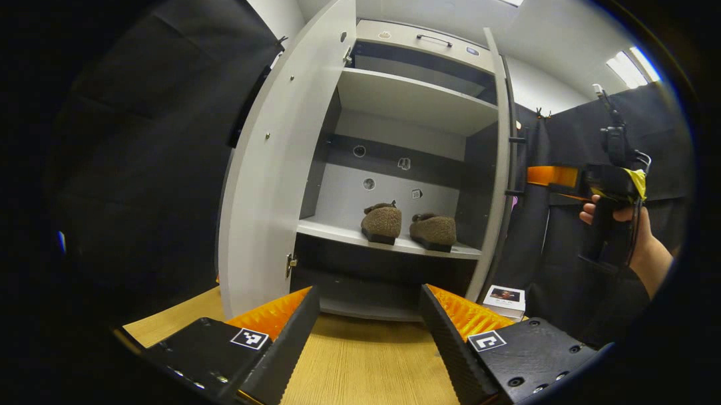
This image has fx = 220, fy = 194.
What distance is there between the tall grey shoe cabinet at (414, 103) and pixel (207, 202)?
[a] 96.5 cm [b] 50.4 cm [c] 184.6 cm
[a] 96.5 cm
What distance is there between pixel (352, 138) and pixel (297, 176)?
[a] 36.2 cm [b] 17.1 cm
[a] 36.2 cm
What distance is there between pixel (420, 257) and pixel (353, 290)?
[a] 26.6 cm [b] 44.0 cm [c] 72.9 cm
[a] 26.6 cm
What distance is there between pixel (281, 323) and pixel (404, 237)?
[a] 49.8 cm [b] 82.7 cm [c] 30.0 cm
[a] 49.8 cm
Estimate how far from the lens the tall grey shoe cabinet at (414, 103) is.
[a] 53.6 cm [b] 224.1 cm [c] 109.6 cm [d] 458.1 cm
[a] 53.6 cm
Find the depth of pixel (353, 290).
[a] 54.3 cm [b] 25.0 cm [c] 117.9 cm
[a] 54.3 cm
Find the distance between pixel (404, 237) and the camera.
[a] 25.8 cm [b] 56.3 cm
[b] 56.3 cm
